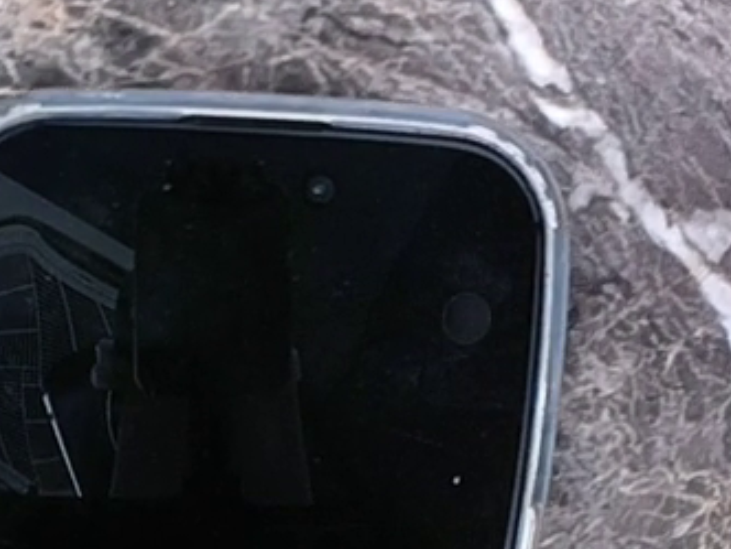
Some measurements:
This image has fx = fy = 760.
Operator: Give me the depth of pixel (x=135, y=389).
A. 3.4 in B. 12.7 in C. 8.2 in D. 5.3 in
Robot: A. 3.4 in
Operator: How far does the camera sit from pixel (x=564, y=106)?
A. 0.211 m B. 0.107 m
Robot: B. 0.107 m
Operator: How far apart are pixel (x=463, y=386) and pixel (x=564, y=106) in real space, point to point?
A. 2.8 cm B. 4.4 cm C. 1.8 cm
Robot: B. 4.4 cm
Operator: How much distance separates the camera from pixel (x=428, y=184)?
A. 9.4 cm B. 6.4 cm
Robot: A. 9.4 cm
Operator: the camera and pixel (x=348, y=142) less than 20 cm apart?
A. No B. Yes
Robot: B. Yes
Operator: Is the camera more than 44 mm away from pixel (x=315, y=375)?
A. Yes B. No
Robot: A. Yes
